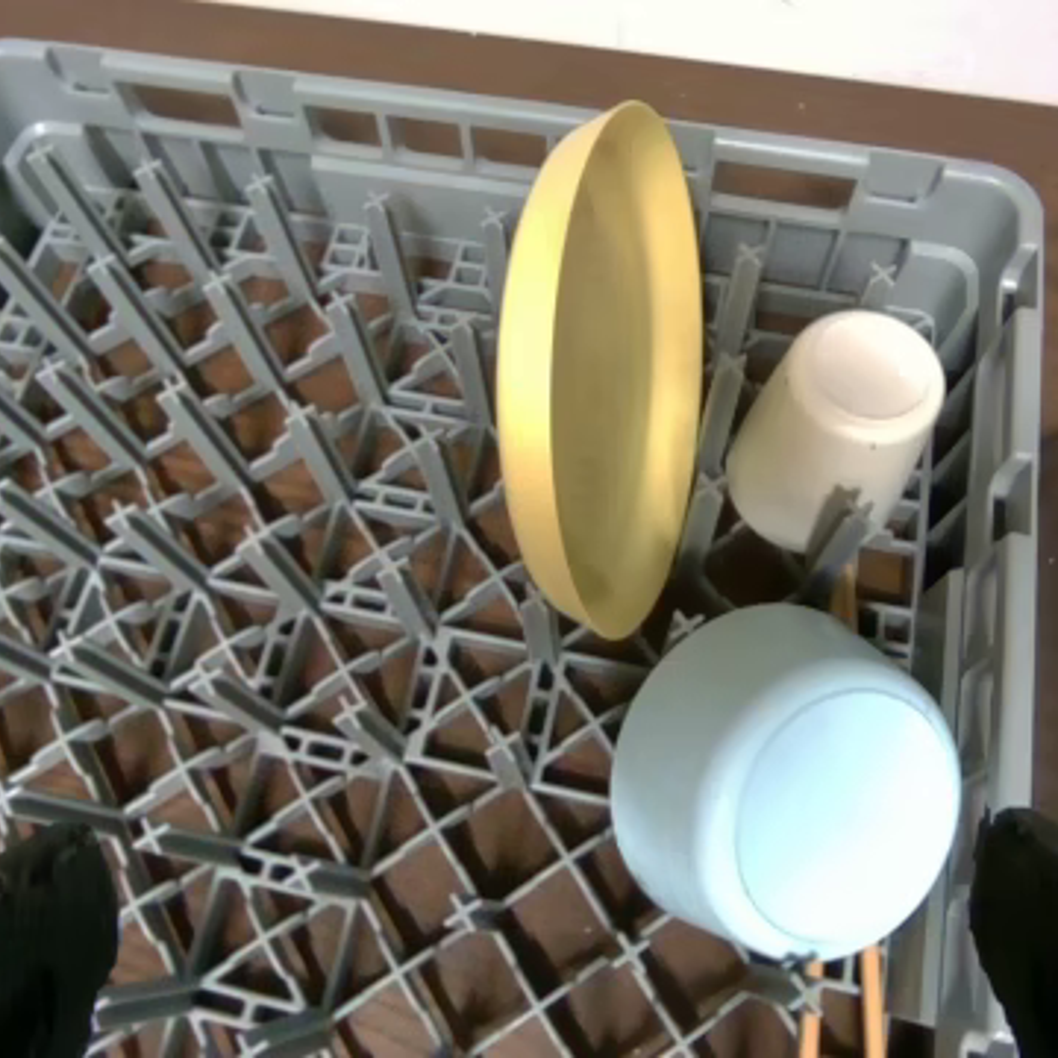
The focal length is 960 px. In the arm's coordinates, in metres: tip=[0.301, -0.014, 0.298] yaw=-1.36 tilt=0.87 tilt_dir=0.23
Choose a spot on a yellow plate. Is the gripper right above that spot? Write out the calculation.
Yellow plate: pixel (598, 333)
Going straight down, the gripper lands at: (540, 931)
Error right in the picture ≈ 0.021 m
Error up in the picture ≈ 0.213 m
Picture right, in the arm's axes = (cos(yaw), sin(yaw)) = (cos(-1.36), sin(-1.36)) = (0.209, -0.978)
Picture up, in the arm's axes = (-sin(yaw), cos(yaw)) = (0.978, 0.209)
Move = error right · picture right + error up · picture up = 0.021 · (0.209, -0.978) + 0.213 · (0.978, 0.209) = (0.213, 0.024) m
Goal = tip + move = (0.301, -0.014) + (0.213, 0.024) = (0.514, 0.010) m
Distance to move = √(0.213² + 0.024²) = 0.214 m
Lined up (within 0.02 m)? 0.214 ≥ 0.02, so no
